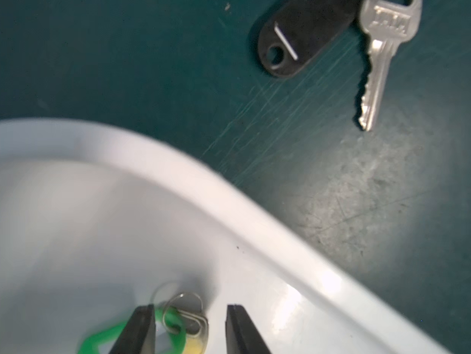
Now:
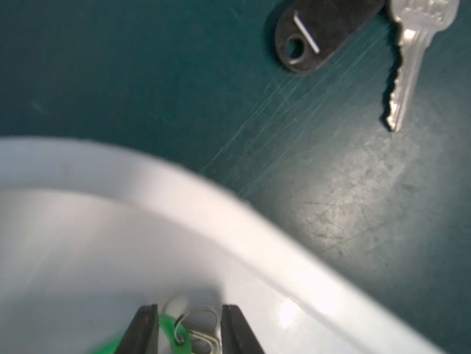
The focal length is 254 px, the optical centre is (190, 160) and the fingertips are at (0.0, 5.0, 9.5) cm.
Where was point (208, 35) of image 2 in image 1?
[199, 42]
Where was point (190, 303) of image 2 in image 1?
[181, 287]
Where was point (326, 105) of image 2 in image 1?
[304, 106]
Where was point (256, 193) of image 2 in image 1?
[242, 185]
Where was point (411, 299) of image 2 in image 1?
[385, 285]
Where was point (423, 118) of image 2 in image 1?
[391, 119]
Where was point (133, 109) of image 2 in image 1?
[130, 107]
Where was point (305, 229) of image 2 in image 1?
[287, 219]
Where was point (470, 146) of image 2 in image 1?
[435, 145]
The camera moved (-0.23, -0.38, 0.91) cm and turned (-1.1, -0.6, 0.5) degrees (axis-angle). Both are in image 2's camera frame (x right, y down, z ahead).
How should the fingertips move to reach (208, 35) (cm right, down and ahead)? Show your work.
Match in image 1: (199, 42)
Lens distortion: small
With the camera's turn undone = (199, 42) rotated by (1.1, 0.6, -0.5) degrees = (201, 36)
Shift in x = 201 − 208 = -7 px, too small to triangulate
Depth ≈ 8.7 cm
Right of the camera ≈ 0.6 cm
Down from the camera ≈ -4.0 cm
Offset = (right, down, depth) − fingertips = (0.6, -4.0, 8.7) − (0.0, 5.0, 9.5) = (0.6, -9.0, -0.8) cm
Between the fingers? no
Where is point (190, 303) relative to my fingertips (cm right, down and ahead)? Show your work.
Match in image 1: (181, 287)
Lens distortion: small
With the camera's turn undone = (181, 287) rotated by (1.1, 0.6, -0.5) degrees = (185, 281)
Shift in y = 281 − 303 = -22 px
Pixels from centre = 281 − 160 = 121 px
Depth = (focal length × move down − pixels from centre × move ahead) ÷ shift = (254 × (-0.38) − 121 × 0.91) ÷ (-22) = (-96.52 − 110.11) ÷ (-22) = -206.63 ÷ (-22) = 9.4 cm
Right of the camera ≈ 0.0 cm
Down from the camera ≈ 4.9 cm
Offset = (right, down, depth) − fingertips = (0.0, 4.9, 9.4) − (0.0, 5.0, 9.5) = (0.0, -0.1, -0.1) cm
Between the fingers? yes
